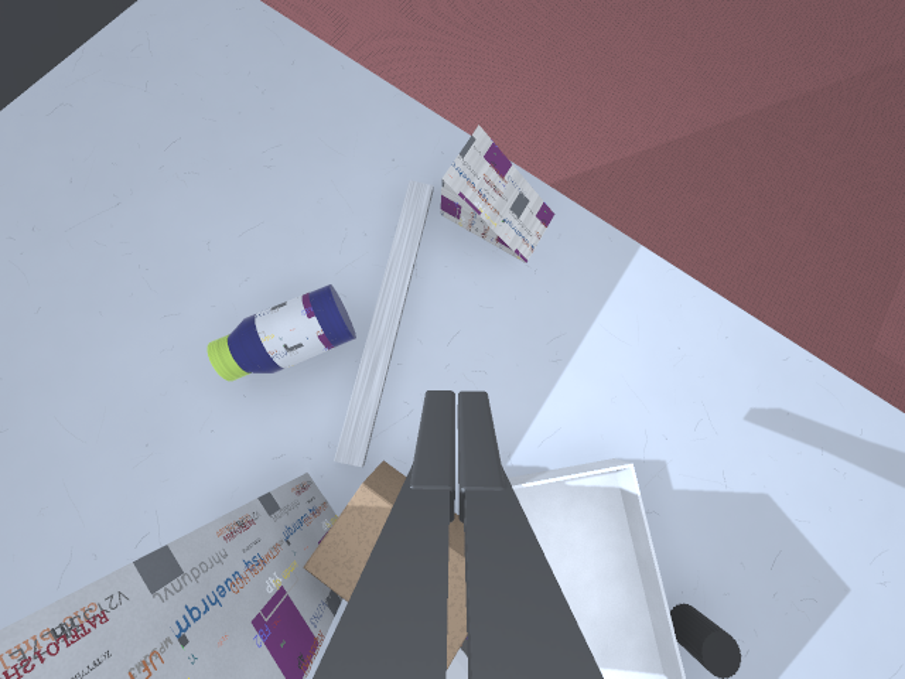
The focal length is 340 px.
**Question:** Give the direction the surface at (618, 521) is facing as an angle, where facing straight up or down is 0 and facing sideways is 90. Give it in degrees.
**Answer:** 1

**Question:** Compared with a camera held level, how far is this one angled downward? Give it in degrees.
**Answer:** 78

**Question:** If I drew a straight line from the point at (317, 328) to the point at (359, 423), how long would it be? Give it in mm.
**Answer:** 73

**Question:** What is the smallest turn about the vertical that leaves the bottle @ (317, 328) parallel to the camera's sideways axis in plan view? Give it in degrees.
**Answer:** 25

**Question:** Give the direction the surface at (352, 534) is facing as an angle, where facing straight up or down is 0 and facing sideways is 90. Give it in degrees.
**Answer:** 0

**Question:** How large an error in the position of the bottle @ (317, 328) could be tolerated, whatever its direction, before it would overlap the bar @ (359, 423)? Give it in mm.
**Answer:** 8

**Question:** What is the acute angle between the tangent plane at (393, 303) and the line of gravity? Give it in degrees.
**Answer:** 89

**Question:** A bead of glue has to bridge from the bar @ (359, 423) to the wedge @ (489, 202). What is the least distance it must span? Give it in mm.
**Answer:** 10

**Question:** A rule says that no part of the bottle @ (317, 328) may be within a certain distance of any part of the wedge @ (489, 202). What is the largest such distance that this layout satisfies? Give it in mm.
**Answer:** 107

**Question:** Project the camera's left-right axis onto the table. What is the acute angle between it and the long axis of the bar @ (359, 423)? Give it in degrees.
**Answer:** 78

